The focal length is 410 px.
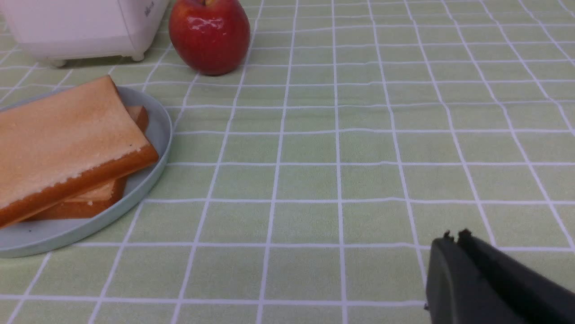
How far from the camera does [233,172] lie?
31.8cm

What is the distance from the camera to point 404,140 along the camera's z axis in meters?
0.333

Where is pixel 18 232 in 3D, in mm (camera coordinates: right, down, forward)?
(-194, 44, 286)

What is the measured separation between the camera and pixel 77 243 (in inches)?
10.92

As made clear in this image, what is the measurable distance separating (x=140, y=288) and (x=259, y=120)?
176mm

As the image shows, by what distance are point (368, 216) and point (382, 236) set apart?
0.061 ft

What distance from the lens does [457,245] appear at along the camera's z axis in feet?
0.337

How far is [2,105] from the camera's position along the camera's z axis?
40.9 centimetres

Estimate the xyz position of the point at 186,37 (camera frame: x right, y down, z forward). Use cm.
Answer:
(-10.2, -12.3, 38.2)

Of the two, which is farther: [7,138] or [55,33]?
[55,33]

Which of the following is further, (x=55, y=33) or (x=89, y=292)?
(x=55, y=33)

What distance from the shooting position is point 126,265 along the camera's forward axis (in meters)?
0.261

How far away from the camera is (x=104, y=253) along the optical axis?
0.884 feet

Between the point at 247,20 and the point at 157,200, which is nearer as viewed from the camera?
the point at 157,200

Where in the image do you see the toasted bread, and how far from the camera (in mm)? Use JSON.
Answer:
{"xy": [63, 135], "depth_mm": 303}

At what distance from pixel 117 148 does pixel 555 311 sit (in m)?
0.280

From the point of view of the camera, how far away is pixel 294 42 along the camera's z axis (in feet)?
1.542

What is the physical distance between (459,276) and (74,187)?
26.1 cm
